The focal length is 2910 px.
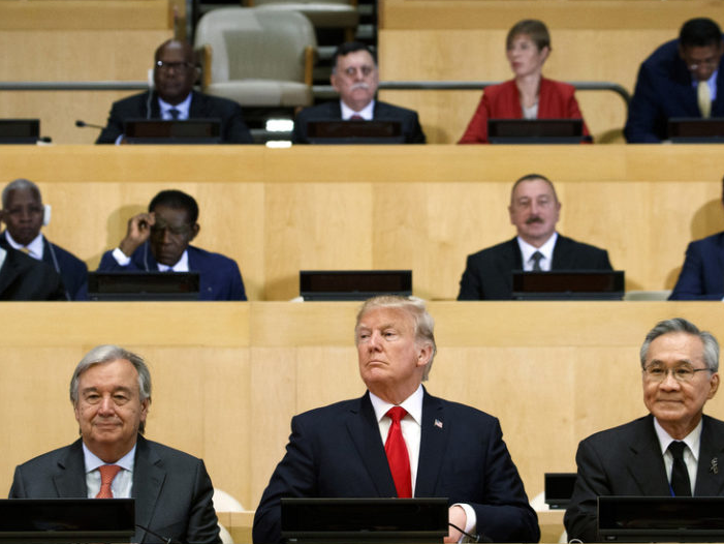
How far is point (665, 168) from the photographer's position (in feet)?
38.9

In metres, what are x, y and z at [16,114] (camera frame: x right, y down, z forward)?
(-1.75, -0.80, 14.74)

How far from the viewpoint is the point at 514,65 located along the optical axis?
41.2 ft

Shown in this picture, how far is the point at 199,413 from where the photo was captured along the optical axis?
869 cm

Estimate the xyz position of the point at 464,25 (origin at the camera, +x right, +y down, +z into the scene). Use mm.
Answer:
(521, -1254, 14823)

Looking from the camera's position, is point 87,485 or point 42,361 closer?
point 87,485

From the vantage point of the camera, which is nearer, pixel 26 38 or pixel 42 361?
pixel 42 361

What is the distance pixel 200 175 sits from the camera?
11890 mm

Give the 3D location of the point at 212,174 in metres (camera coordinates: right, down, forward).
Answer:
(-0.61, -0.40, 11.89)

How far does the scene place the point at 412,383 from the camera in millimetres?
6542

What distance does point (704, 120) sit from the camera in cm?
1202

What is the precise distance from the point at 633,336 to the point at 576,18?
20.2ft

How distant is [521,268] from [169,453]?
13.2ft

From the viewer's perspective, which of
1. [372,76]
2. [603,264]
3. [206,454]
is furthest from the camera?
[372,76]

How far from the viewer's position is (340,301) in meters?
9.01

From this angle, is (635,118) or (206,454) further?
(635,118)

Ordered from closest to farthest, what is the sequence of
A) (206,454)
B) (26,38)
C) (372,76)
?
(206,454) → (372,76) → (26,38)

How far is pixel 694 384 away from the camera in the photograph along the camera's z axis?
6.22 m

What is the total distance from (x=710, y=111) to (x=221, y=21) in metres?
3.08

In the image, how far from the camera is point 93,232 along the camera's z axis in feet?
38.7

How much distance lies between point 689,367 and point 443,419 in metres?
0.61

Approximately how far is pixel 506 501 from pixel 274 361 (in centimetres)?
247

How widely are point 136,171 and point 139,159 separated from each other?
5 cm
